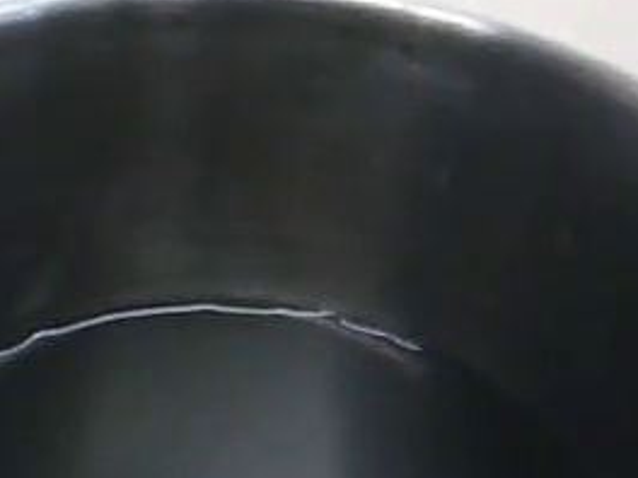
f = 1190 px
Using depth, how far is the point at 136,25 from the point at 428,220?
From the point at 136,25 to the point at 428,220 it is 38 millimetres.
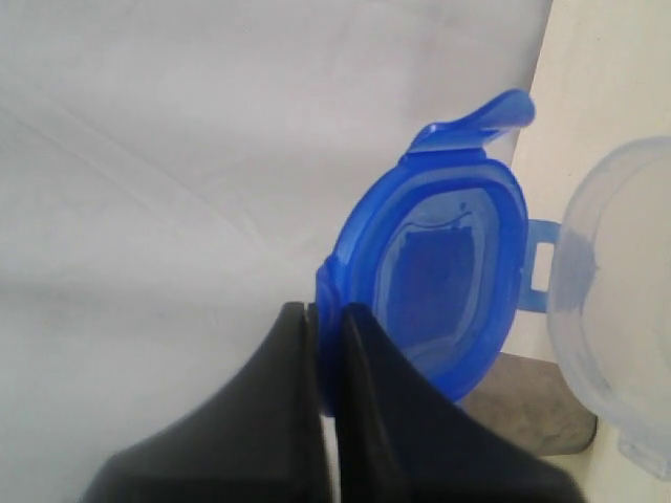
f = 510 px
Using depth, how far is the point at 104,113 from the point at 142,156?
From the point at 104,113 to the point at 142,156 it is 45 millimetres.
